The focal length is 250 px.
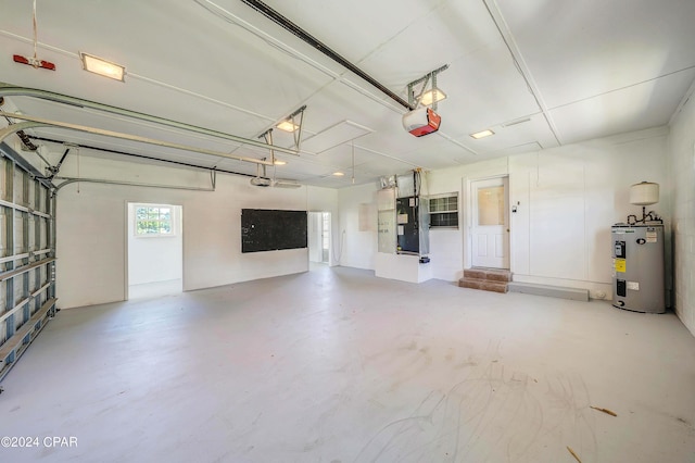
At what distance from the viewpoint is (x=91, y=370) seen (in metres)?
2.42

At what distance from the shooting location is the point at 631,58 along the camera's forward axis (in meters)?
2.24

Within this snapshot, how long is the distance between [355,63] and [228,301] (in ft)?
14.7

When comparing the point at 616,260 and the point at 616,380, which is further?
the point at 616,260

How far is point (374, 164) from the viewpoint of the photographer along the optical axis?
223 inches

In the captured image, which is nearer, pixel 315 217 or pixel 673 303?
pixel 673 303

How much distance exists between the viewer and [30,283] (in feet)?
11.2

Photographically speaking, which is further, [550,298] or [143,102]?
[550,298]

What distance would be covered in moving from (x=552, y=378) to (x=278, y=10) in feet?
11.9

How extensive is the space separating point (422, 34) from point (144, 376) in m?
3.80

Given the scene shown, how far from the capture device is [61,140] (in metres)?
3.81

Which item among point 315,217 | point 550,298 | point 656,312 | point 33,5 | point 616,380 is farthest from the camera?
point 315,217

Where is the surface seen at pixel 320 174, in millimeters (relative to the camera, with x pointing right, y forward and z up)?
(-704, 6523, 1509)

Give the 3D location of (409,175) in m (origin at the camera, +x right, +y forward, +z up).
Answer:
(1.60, 6.30, 1.43)

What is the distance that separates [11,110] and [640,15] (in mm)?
6148

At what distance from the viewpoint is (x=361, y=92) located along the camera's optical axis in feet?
8.70

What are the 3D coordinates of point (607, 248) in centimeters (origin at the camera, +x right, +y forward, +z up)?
(452, 429, -29)

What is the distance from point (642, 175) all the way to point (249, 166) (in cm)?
725

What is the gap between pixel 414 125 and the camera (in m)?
2.38

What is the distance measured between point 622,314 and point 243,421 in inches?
203

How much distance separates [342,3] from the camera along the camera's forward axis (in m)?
1.63

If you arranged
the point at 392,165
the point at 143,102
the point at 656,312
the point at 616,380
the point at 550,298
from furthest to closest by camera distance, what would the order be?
the point at 392,165
the point at 550,298
the point at 656,312
the point at 143,102
the point at 616,380

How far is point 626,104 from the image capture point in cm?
312
